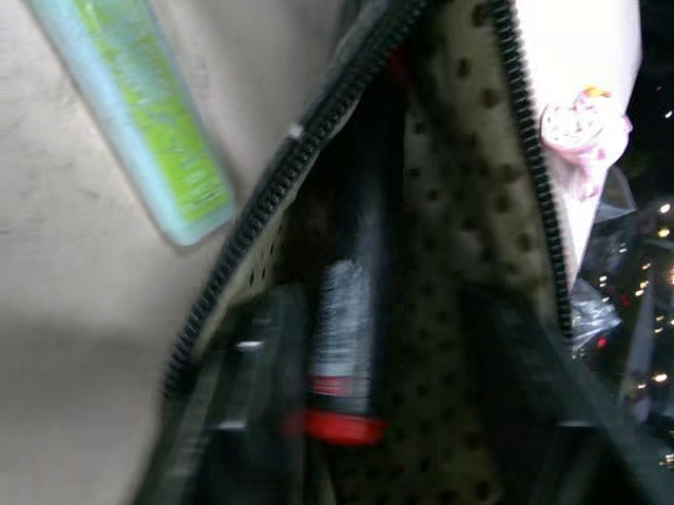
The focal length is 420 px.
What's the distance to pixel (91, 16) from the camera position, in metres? 0.108 metres
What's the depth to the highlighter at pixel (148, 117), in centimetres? 12.4 centimetres
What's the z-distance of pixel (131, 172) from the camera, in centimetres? 12.3 centimetres
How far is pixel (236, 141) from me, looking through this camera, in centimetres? 15.2 centimetres
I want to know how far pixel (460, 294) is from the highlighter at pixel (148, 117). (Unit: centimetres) 10.3 centimetres
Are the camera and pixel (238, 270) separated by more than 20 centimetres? no
